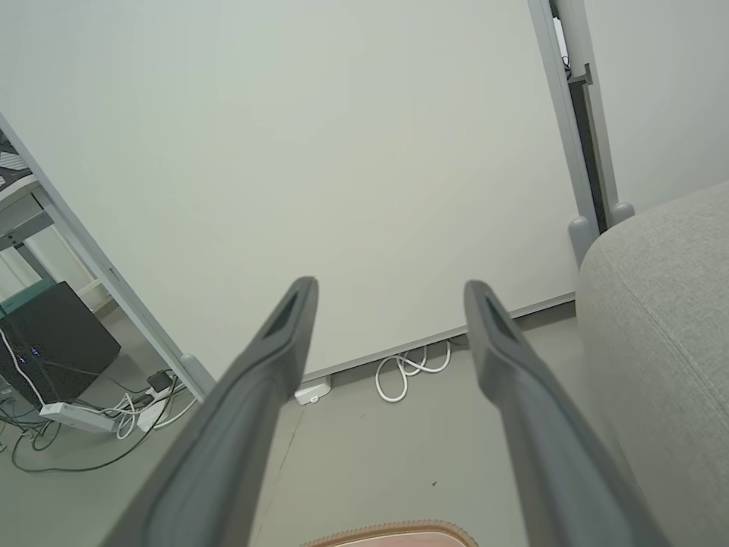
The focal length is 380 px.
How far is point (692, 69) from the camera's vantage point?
0.548 meters

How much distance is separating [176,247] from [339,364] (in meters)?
0.456

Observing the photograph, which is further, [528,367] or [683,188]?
[683,188]

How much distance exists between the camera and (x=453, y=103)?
628mm

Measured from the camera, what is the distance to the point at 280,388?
8.3cm

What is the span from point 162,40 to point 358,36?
0.338m

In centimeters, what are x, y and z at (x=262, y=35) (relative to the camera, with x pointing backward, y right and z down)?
(-61.8, -16.9, -39.4)

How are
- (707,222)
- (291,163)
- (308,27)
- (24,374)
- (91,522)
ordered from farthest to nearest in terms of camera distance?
1. (24,374)
2. (91,522)
3. (291,163)
4. (308,27)
5. (707,222)

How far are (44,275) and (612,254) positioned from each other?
105.60 inches

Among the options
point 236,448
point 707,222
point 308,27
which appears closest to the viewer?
point 236,448

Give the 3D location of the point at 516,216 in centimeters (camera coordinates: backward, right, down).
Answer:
(-70.6, 29.6, -11.2)

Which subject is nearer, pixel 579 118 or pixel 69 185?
pixel 579 118

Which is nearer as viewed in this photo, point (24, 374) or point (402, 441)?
point (402, 441)

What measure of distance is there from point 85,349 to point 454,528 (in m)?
2.246

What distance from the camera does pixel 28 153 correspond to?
77.1 cm

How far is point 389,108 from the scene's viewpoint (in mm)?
645

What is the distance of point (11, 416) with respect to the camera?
63.73 inches

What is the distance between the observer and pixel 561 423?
0.062 meters

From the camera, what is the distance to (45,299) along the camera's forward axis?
1894mm

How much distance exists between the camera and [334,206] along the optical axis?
74.4 cm

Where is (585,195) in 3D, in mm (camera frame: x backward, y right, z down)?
(-671, 417, -148)

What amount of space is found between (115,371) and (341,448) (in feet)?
5.695

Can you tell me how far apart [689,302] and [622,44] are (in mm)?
500
